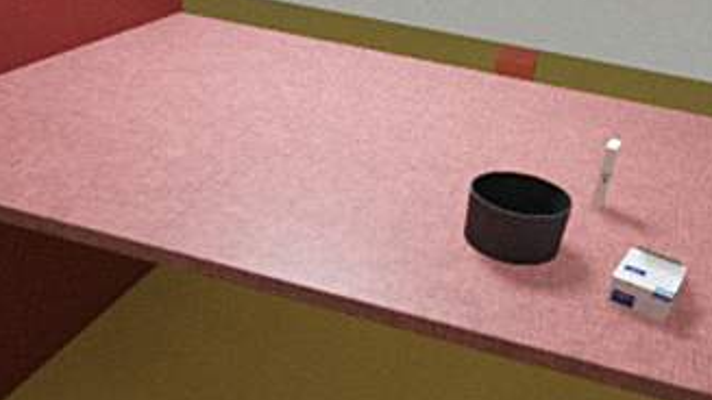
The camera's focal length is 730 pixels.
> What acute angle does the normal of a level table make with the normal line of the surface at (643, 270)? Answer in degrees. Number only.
0
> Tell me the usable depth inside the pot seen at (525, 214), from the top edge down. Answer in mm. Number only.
83
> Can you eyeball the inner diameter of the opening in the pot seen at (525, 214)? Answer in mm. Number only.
156
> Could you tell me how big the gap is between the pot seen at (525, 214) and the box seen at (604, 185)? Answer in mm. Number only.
140
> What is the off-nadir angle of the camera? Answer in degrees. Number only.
63
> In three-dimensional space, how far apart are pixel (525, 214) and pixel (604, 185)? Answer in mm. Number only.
166
